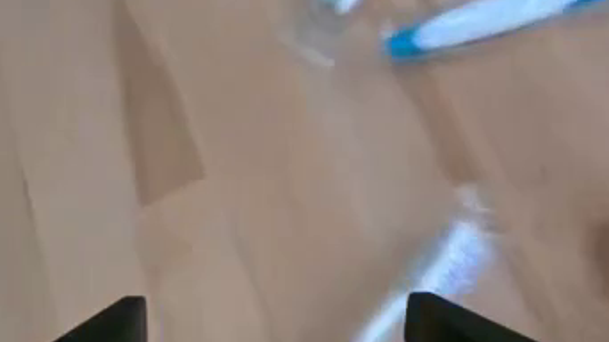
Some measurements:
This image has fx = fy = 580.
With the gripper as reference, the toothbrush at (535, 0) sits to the right.
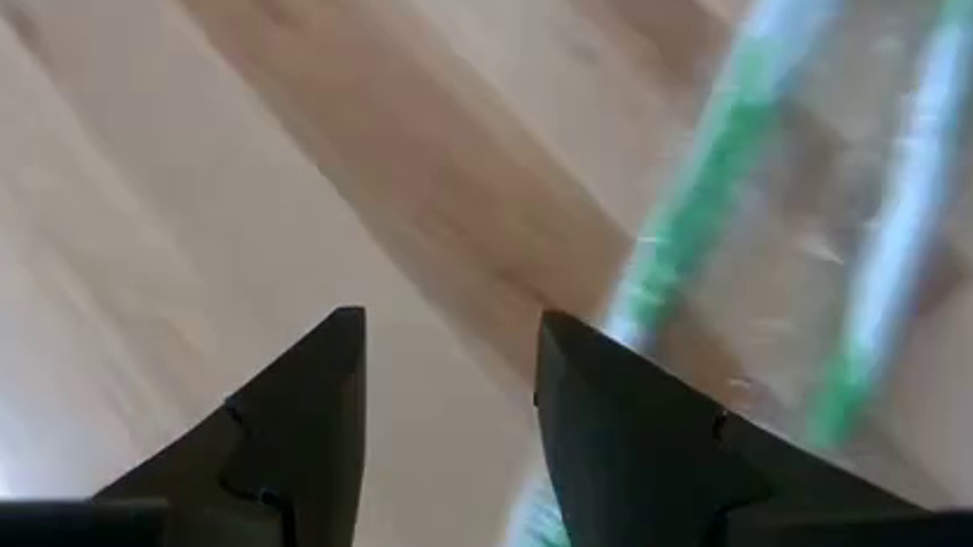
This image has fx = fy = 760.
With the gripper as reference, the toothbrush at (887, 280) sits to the right.
